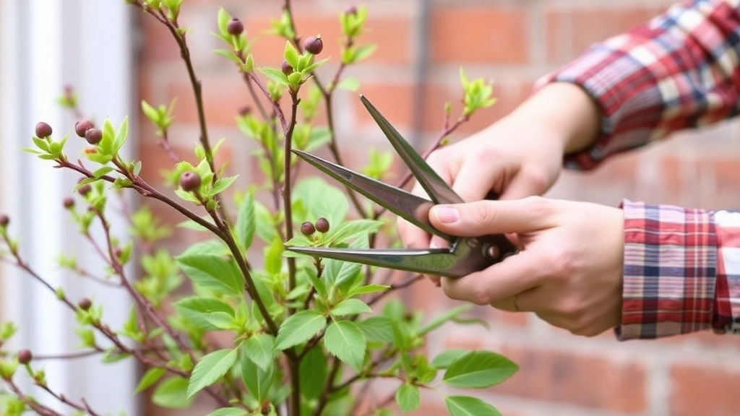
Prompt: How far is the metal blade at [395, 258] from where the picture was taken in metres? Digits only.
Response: 0.686

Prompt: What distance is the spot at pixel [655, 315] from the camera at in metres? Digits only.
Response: 0.760

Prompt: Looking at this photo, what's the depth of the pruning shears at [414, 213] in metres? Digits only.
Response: 0.710

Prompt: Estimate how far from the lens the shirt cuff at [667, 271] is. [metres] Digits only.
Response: 0.752

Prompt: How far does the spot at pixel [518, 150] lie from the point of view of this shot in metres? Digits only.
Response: 0.835

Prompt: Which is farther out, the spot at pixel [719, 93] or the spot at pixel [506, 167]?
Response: spot at pixel [719, 93]

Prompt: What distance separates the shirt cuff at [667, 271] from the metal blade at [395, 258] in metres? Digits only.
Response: 0.183

